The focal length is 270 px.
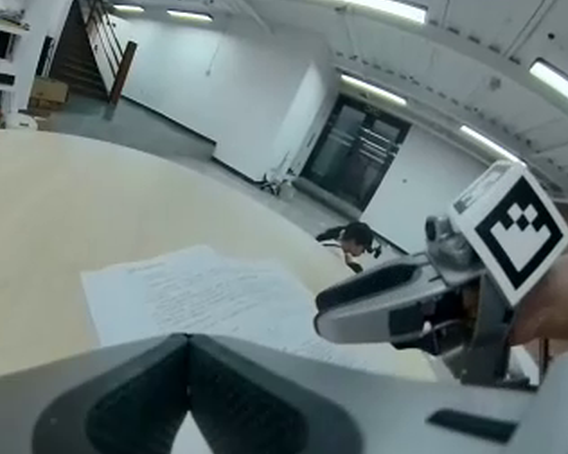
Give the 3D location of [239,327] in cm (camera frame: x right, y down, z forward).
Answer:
(-4.7, 11.9, 31.1)

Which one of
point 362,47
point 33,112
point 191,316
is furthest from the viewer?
point 362,47

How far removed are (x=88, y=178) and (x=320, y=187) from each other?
601.9 centimetres

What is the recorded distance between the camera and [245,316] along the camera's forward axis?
33.5 centimetres

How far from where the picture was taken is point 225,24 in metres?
4.299

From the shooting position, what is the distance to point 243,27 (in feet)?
13.965

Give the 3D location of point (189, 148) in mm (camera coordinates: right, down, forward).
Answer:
(-1602, -1400, 4422)

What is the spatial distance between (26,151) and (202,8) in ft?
18.923

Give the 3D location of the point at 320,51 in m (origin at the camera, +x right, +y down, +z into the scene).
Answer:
(0.786, -2.936, 4.248)

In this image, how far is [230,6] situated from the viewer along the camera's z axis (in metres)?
3.992

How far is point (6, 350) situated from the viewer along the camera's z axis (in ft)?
0.398

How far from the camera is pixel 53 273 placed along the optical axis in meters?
0.204

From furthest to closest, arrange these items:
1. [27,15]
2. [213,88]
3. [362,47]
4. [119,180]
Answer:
[213,88], [362,47], [27,15], [119,180]

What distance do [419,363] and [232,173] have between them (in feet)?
15.581

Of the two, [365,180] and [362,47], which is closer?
[362,47]

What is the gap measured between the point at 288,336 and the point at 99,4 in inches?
276.45

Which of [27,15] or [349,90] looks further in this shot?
[349,90]

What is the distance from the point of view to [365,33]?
3.491 metres

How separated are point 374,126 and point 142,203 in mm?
6126

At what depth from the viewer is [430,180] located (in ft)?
19.024

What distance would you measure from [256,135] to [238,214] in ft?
14.282

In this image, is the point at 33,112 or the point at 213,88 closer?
the point at 33,112

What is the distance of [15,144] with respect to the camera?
33.9cm
